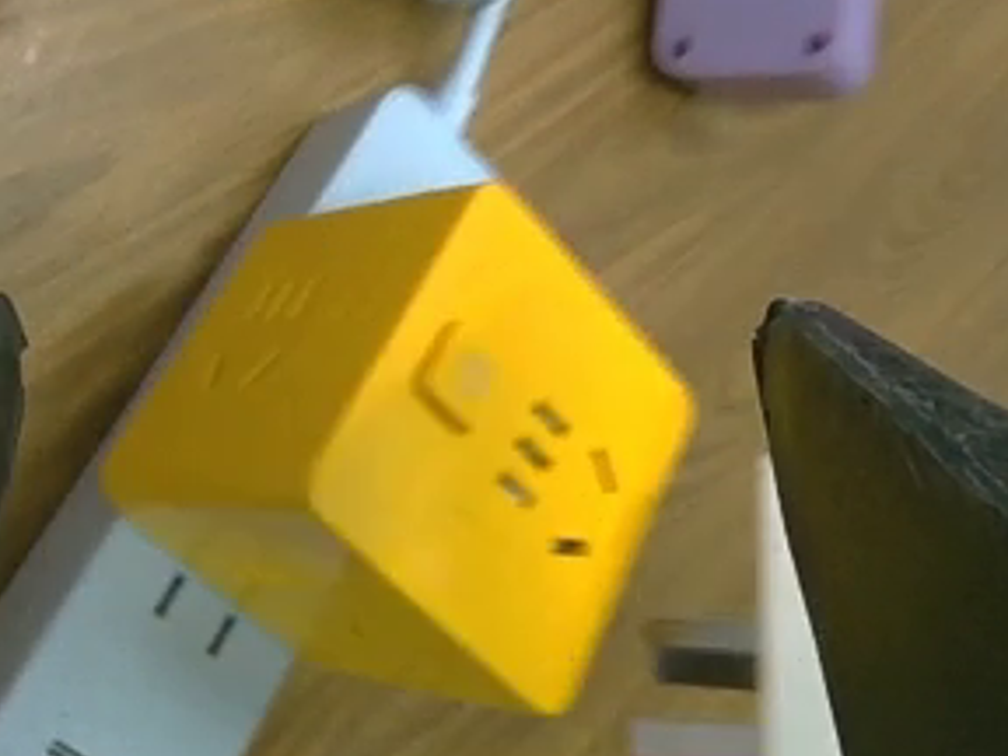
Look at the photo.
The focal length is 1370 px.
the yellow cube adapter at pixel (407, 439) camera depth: 18.7 cm
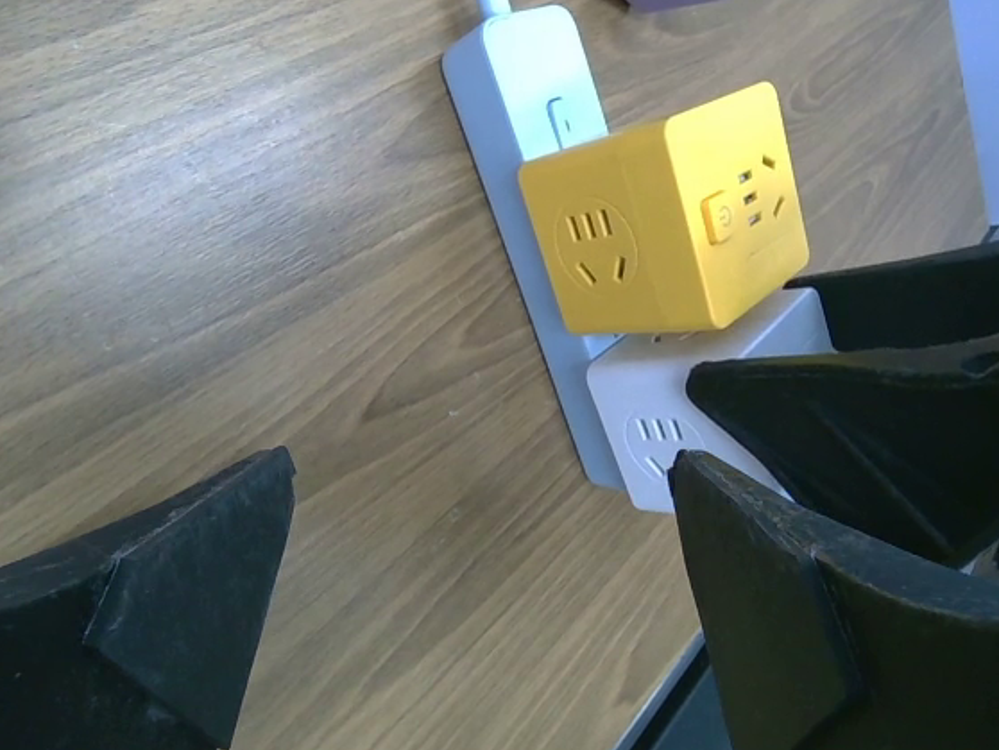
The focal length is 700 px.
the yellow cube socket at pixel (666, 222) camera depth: 18.7 cm
